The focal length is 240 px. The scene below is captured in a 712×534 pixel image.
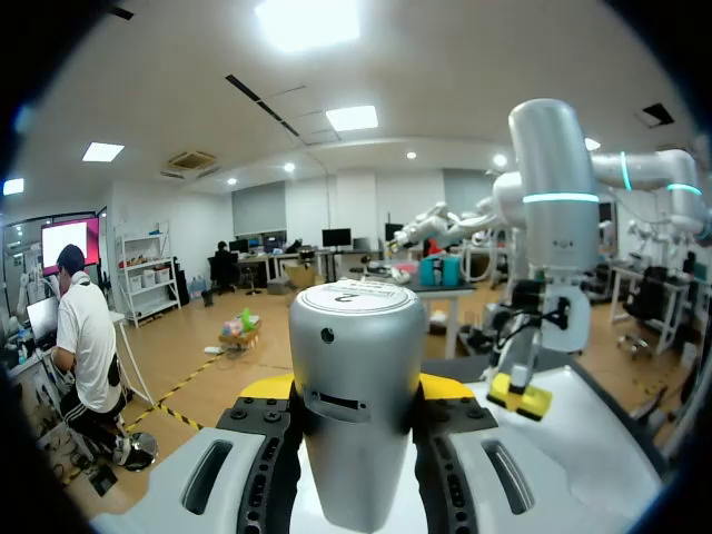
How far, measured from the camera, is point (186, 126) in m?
1.786

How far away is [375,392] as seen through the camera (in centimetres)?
6.9

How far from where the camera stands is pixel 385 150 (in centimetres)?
366.8

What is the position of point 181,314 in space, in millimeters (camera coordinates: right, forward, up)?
(-3154, 3217, -683)

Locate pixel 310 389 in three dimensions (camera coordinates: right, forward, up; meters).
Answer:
(-0.018, 0.073, -0.040)

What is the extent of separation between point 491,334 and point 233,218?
5933mm

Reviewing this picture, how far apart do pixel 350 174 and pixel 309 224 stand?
143.6 centimetres

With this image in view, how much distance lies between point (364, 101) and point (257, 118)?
1295 mm

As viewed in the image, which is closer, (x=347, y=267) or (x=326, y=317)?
(x=326, y=317)

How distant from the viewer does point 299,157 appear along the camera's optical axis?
368.6cm

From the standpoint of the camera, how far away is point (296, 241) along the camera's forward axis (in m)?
4.909

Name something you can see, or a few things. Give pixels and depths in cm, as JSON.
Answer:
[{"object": "probe", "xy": [356, 335], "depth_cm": 6.6}]

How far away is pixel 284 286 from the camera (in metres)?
4.316

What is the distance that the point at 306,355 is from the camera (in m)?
0.072

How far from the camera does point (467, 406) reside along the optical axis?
0.070 metres

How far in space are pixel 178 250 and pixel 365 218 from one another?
408.1 centimetres

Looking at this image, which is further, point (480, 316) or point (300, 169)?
point (300, 169)

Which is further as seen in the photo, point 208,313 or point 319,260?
point 319,260
